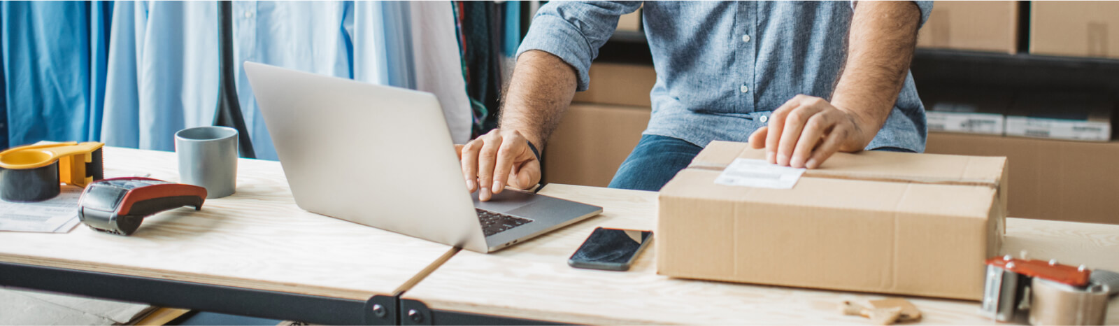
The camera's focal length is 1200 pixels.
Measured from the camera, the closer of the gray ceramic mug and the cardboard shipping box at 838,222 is the cardboard shipping box.
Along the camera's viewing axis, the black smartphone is 1.42 m out.
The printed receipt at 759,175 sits 1.39 m from the camera.
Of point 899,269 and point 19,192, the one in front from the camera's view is point 899,269.
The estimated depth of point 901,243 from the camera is 1.25 m.
